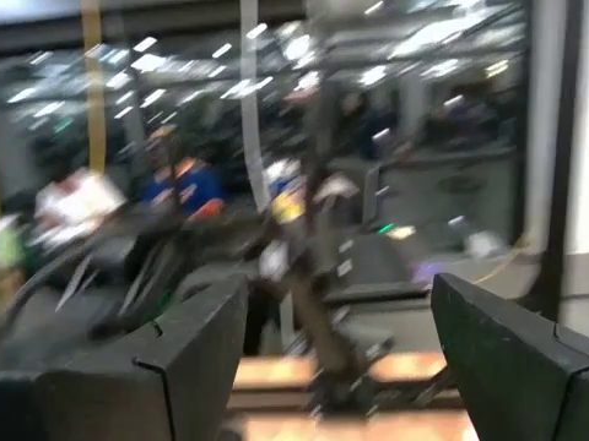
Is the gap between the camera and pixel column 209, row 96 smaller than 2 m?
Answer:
No
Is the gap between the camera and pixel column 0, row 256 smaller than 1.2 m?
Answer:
No
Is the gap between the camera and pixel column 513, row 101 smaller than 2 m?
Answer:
No
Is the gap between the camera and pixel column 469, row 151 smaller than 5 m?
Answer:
Yes
